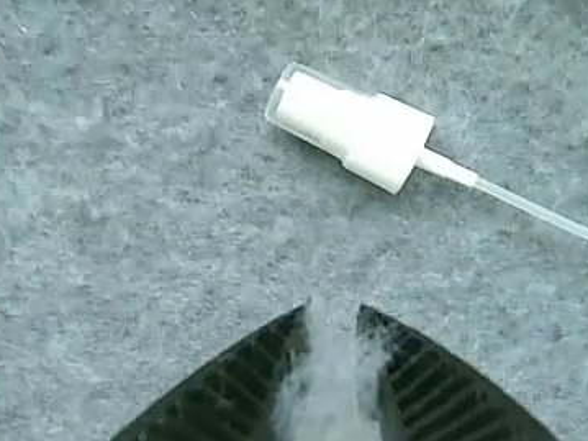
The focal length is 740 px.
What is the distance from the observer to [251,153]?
0.212 meters

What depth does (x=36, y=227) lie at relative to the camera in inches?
8.87

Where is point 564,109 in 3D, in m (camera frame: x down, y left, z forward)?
(-0.030, -0.074, 0.198)

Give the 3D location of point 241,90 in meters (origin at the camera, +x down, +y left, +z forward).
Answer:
(-0.036, 0.014, 0.207)

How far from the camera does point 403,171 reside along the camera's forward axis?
187 mm

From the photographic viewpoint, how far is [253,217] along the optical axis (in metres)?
0.217

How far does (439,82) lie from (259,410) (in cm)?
11.8

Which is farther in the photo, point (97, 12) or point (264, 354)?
point (97, 12)

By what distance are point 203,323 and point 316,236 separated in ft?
0.150

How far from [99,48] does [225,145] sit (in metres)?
0.043

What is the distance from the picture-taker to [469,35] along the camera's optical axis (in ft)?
0.642

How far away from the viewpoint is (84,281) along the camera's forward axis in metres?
0.229

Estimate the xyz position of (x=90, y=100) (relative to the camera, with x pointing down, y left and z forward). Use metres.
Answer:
(-0.034, 0.057, 0.212)

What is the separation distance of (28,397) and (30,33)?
0.114 meters

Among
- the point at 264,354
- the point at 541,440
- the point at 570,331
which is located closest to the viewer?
the point at 541,440

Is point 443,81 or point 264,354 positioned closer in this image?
point 264,354

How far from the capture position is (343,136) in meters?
0.189

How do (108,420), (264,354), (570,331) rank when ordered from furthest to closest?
(108,420), (570,331), (264,354)

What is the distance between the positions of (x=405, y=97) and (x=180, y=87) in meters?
0.062

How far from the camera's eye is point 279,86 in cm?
19.9

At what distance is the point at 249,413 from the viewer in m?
0.112

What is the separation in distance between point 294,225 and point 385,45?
0.189 ft

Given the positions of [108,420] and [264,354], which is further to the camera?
[108,420]
